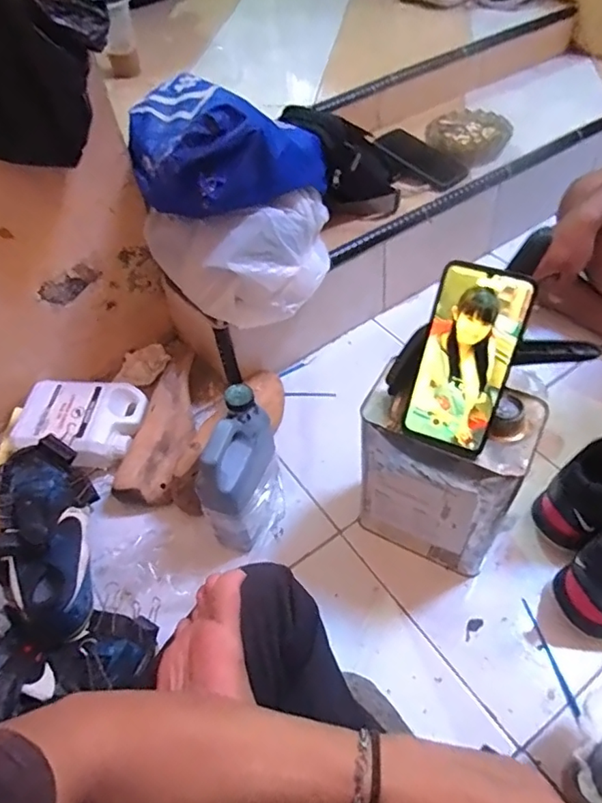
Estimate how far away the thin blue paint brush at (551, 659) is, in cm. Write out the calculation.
Edge pixels: (524, 598), (580, 724)
Physical span across the line of sight ~ 15.4 cm
Span in the image = sqrt((580 - 524)**2 + (724 - 598)**2) = 138 px
Focal length ~ 540 px
Depth = focal length * physical span / span in the image = 540 * 15.4 / 138 = 60.3 cm
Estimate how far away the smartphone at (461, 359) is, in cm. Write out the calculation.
Edge pixels: (493, 268), (439, 443)
Physical span across the line of sight ~ 16.4 cm
Span in the image = sqrt((493 - 439)**2 + (443 - 268)**2) = 183 px
Depth = focal length * physical span / span in the image = 540 * 16.4 / 183 = 48.4 cm
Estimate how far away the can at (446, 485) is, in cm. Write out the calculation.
Edge pixels: (520, 391), (439, 564)
Physical span across the line of sight ~ 21.8 cm
Span in the image = sqrt((520 - 439)**2 + (564 - 391)**2) = 191 px
Depth = focal length * physical span / span in the image = 540 * 21.8 / 191 = 61.6 cm
